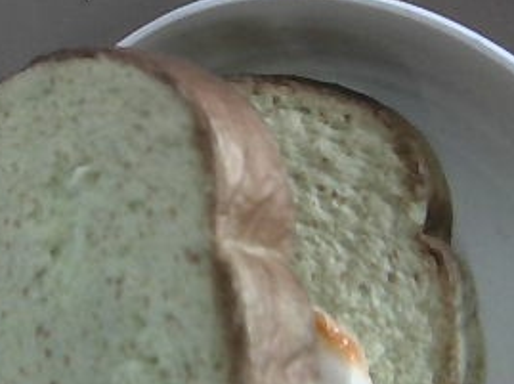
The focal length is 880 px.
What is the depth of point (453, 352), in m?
0.20
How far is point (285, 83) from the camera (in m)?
0.22
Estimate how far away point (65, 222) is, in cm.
14.9
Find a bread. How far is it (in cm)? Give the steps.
Pixel: (377, 262)
Opposite edges: (335, 315), (467, 271)
Apparent span = sqrt((467 - 335)**2 + (315 - 271)**2) = 139 px
True span ~ 3.2 cm
Distance from the camera = focal length * true span / apparent span = 880 * 3.2 / 139 = 20.3 cm
